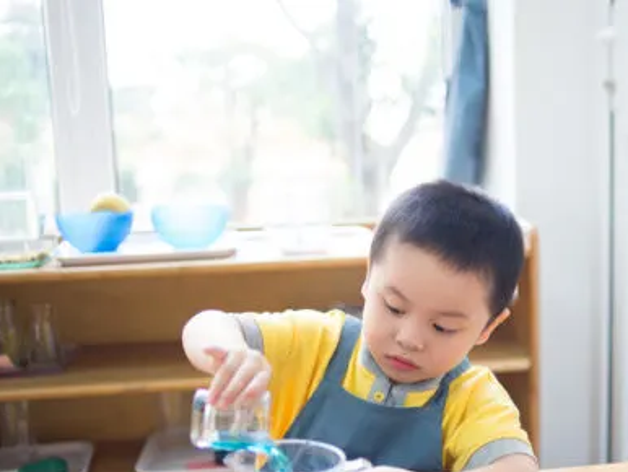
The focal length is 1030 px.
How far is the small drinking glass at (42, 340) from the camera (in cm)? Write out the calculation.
Edges: (44, 303), (44, 369)
Physical span: about 15.7 cm
Apparent span = 369 - 303 = 66 px
Distance from the camera = focal length * physical span / apparent span = 1030 * 15.7 / 66 = 245.0 cm
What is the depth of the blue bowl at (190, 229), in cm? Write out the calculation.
Edges: (151, 218), (229, 218)
Physical span: about 18.1 cm
Apparent span = 229 - 151 = 78 px
Distance from the camera = focal length * physical span / apparent span = 1030 * 18.1 / 78 = 239.0 cm
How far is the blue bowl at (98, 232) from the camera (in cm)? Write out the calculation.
Edges: (56, 223), (132, 223)
Physical span: about 17.1 cm
Apparent span = 132 - 56 = 76 px
Distance from the camera = focal length * physical span / apparent span = 1030 * 17.1 / 76 = 231.8 cm
